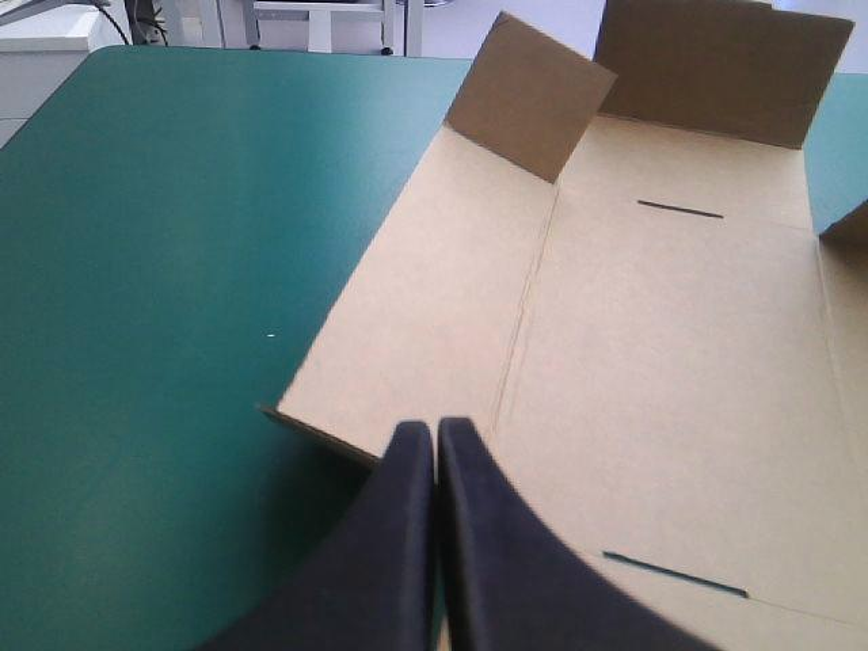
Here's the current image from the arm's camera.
Splitting the image down the middle and listing items per half, on which half's list, right or left, does the teal-green cover at <164, 271> appear? Left
If the teal-green cover at <164, 271> slid sideways at a constant speed, which way, right or left, would get it out of the photo later? Right
